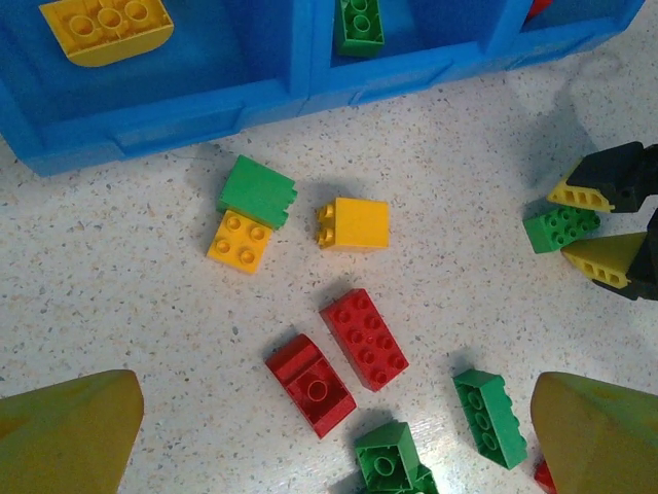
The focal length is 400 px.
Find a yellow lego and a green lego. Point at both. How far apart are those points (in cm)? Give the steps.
Yellow lego: pixel (239, 246), depth ≈ 25.0 cm
Green lego: pixel (257, 192), depth ≈ 24.6 cm
Offset across the image ≈ 3.5 cm
Depth offset = 25.0 - 24.6 = 0.4 cm
Total distance = √(offset across the image² + depth offset²) = √(3.5² + 0.4²) = 3.5 cm
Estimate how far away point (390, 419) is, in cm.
28.9
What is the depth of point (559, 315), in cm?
35.2
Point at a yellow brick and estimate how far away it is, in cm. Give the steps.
Position in the image: (353, 223)
Edges: (319, 223), (387, 226)
Apparent size = √((387 - 319)² + (226 - 223)²) = 68 px
Real size ≈ 4.6 cm
Distance = focal length · real size / apparent size = 400 · 4.6 / 68 = 27.1 cm
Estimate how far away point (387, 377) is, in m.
0.268
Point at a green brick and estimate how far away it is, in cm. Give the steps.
Position in the image: (565, 225)
Edges: (557, 209), (569, 243)
Apparent size = √((569 - 557)² + (243 - 209)²) = 36 px
Real size ≈ 3.1 cm
Distance = focal length · real size / apparent size = 400 · 3.1 / 36 = 34.4 cm
